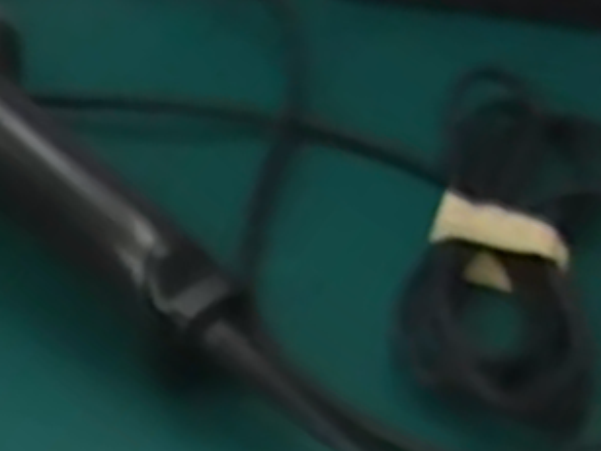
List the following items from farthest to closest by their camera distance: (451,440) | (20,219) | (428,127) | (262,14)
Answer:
(262,14)
(428,127)
(20,219)
(451,440)

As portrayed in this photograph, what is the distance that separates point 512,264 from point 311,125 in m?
0.101

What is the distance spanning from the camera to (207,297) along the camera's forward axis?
36.4 cm

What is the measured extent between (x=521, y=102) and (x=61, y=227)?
17.2 cm

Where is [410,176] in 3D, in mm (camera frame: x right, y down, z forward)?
(39, -17, 459)

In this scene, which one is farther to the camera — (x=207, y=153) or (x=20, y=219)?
(x=207, y=153)

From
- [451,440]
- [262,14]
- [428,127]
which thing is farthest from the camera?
[262,14]

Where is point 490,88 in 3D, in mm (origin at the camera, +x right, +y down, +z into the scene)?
(68, -49, 464)

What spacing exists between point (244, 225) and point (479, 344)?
10.5cm

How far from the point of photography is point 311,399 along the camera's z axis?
370 millimetres

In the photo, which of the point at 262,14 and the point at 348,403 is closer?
the point at 348,403

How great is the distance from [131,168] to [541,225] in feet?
0.489

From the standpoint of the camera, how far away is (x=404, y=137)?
0.463 meters

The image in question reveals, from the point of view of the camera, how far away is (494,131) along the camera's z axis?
1.504 ft

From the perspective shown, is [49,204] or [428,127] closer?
[49,204]

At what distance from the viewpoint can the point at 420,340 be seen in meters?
0.378

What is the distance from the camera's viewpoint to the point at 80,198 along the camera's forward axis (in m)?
0.385

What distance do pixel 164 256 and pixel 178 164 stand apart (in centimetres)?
10.0

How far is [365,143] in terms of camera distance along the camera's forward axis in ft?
1.534

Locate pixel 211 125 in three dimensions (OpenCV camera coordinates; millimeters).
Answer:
(-33, -37, 479)

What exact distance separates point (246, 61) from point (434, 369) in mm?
171

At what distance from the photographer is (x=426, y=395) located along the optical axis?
1.225 feet

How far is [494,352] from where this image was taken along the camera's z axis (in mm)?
372
